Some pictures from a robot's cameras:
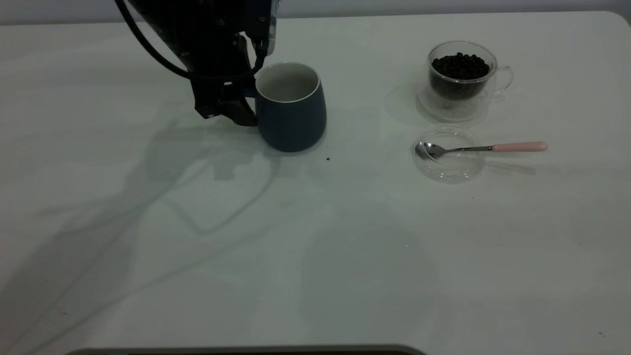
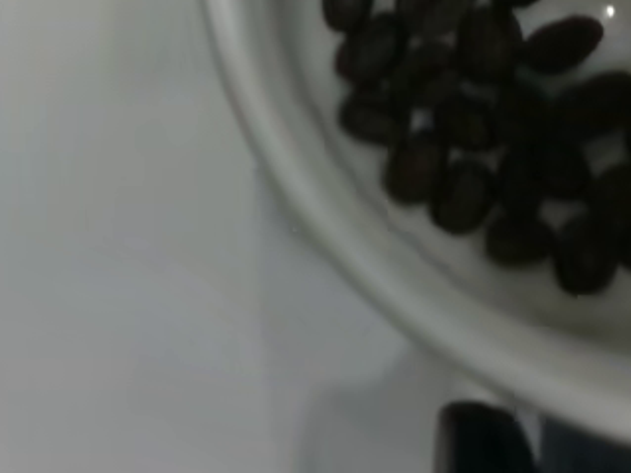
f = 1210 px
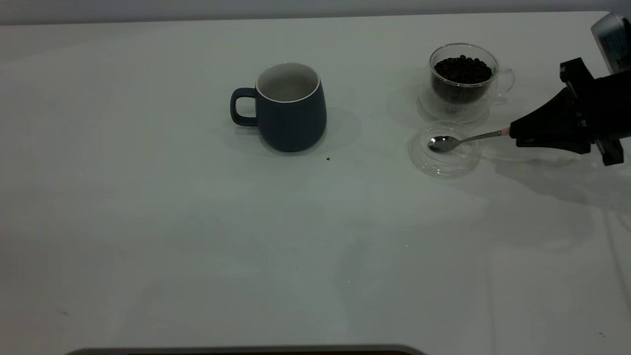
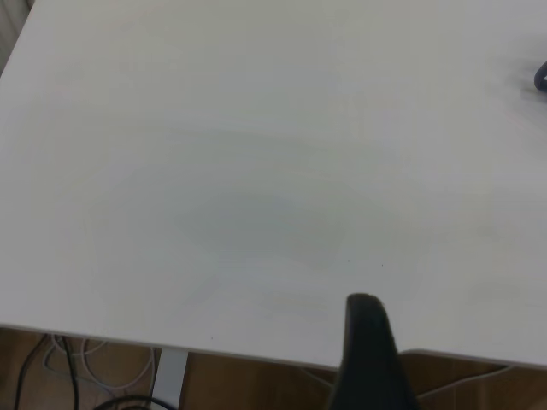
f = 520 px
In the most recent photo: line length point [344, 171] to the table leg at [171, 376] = 91.5 centimetres
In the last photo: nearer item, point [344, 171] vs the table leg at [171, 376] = point [344, 171]
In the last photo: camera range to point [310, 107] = 55.4 centimetres
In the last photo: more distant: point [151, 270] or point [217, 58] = point [217, 58]
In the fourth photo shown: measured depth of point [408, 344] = 45.1 centimetres
